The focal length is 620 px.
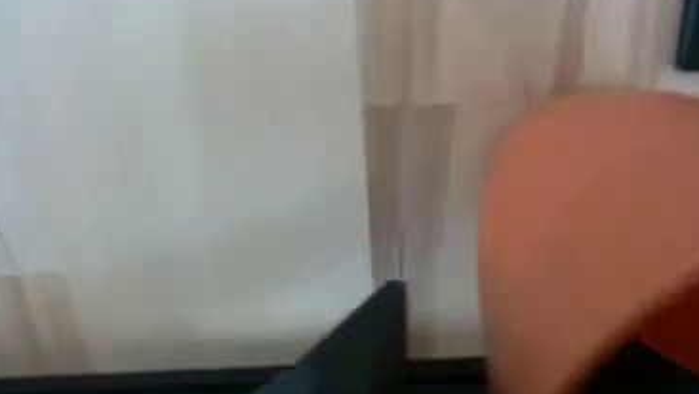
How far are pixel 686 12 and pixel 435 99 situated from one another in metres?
0.069

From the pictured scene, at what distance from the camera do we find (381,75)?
16.3 centimetres

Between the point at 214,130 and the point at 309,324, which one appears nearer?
the point at 214,130

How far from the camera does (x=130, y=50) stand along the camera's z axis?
0.533 feet

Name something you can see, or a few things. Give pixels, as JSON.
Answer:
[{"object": "orange cup", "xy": [692, 254]}]

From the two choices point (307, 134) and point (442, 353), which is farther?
point (442, 353)

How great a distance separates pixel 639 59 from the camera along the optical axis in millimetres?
159

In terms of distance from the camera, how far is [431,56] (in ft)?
0.526

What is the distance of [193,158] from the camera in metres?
0.174

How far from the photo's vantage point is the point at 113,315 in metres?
0.197

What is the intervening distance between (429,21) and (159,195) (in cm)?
8.9

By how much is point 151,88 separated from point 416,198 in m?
0.078

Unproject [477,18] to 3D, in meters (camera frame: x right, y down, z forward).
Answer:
(0.033, -0.046, 0.156)

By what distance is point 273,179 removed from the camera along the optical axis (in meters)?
0.176

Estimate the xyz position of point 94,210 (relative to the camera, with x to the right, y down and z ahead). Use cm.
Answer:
(-7.3, 0.4, 18.2)

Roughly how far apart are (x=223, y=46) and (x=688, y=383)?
133mm

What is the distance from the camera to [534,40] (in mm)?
158
